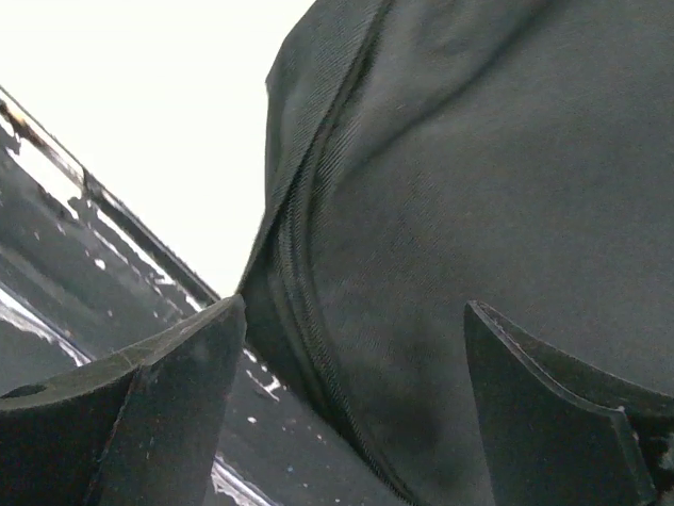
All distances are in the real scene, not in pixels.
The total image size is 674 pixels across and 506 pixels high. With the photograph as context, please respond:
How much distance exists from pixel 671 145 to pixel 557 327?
0.117 meters

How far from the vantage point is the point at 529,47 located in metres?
0.218

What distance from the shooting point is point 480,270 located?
250 mm

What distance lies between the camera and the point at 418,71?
0.214m

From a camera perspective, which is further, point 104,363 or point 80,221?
point 80,221

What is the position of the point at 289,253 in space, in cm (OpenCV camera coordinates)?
(-2.4, 0.0, 23.9)

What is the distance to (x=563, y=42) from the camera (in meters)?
0.218

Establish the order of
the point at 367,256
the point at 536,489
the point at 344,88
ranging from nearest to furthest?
1. the point at 536,489
2. the point at 344,88
3. the point at 367,256

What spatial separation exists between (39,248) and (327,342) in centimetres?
14.9

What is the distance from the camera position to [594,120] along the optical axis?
22.8cm

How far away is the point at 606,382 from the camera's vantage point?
0.079 m

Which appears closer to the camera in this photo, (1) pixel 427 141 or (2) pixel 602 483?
(2) pixel 602 483

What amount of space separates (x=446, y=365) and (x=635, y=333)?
0.117 metres

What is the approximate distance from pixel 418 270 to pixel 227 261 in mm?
101

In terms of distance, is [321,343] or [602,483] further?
[321,343]

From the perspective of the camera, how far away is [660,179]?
240 mm

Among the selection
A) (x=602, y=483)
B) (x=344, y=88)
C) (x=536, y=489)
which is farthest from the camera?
(x=344, y=88)

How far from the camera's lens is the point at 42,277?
0.235 m

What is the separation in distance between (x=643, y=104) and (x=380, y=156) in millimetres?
140

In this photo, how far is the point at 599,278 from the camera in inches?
10.02

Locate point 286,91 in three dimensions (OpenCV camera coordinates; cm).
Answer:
(-2.3, -7.6, 21.9)

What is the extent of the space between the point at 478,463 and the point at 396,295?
13.0cm

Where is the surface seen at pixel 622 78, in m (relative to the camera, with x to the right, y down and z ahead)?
(0.145, -0.089, 0.223)
